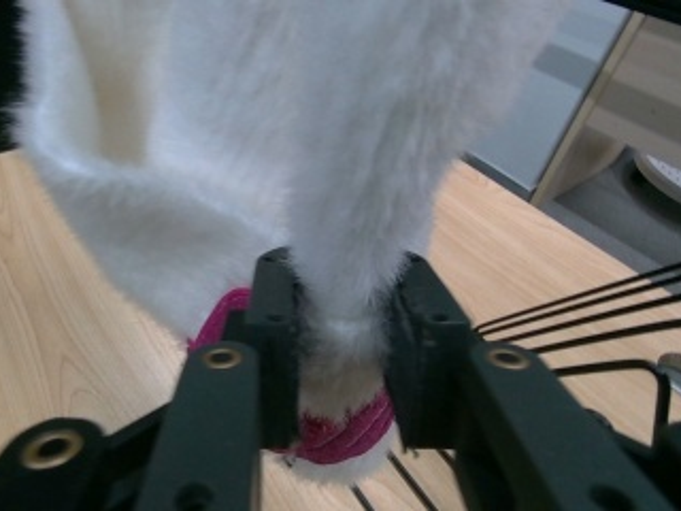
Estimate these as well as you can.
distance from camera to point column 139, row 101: 6.3 in
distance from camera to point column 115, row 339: 12.7 in
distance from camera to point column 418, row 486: 11.2 in
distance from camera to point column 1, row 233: 14.8 in
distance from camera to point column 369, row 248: 3.6 in
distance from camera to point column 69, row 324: 12.7 in
